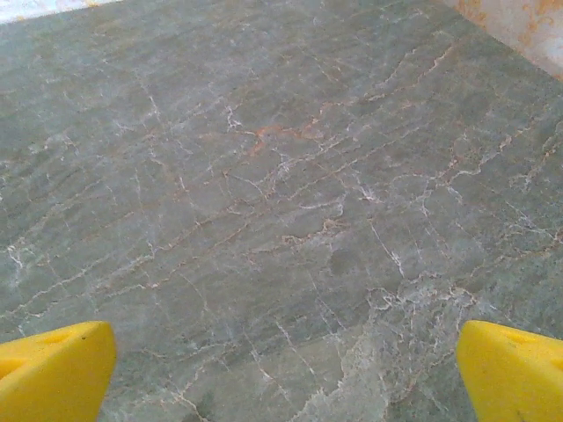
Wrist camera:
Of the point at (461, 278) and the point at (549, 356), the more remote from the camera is the point at (461, 278).
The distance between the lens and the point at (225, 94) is 25.0 centimetres.
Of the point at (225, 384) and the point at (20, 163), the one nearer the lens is the point at (225, 384).
